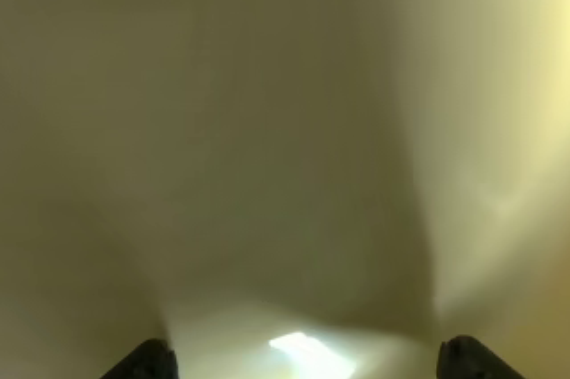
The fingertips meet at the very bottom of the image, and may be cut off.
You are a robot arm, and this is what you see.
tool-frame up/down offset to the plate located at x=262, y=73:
2 in up
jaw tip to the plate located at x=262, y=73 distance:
2 in
